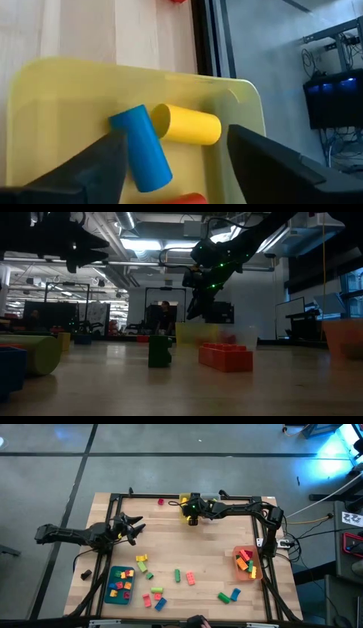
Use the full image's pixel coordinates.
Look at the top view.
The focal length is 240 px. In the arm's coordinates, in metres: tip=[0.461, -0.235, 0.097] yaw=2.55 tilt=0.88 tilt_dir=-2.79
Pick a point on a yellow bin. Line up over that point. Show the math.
Yellow bin: pixel (48, 113)
Where the gripper would land: (93, 154)
Gap right in the image ≈ -0.036 m
Gap up in the image ≈ 0.025 m
Image right, in the arm's axes = (cos(yaw), sin(yaw)) = (cos(2.55), sin(2.55)) = (-0.830, 0.558)
Image up, in the arm's axes = (-sin(yaw), cos(yaw)) = (-0.558, -0.830)
Move = gap right * image right + gap up * image up = -0.036 * (-0.830, 0.558) + 0.025 * (-0.558, -0.830) = (0.016, -0.041) m
New position = tip + move = (0.461, -0.235) + (0.016, -0.041) = (0.477, -0.276) m
Length of the move = sqrt(0.016^2 + (-0.041)^2) = 0.044 m
Lined up before moving (within 0.02 m)? 0.044 >= 0.02, so no
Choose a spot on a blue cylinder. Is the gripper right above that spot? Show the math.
Blue cylinder: pixel (141, 147)
Where the gripper would land: (93, 154)
Gap right in the image ≈ 0.026 m
Gap up in the image ≈ 0.004 m
Image right, in the arm's axes = (cos(yaw), sin(yaw)) = (cos(2.55), sin(2.55)) = (-0.830, 0.558)
Image up, in the arm's axes = (-sin(yaw), cos(yaw)) = (-0.558, -0.830)
Move = gap right * image right + gap up * image up = 0.026 * (-0.830, 0.558) + 0.004 * (-0.558, -0.830) = (-0.024, 0.011) m
New position = tip + move = (0.461, -0.235) + (-0.024, 0.011) = (0.437, -0.224) m
Length of the move = sqrt((-0.024)^2 + 0.011^2) = 0.026 m
Lined up (within 0.02 m)? 0.026 >= 0.02, so no
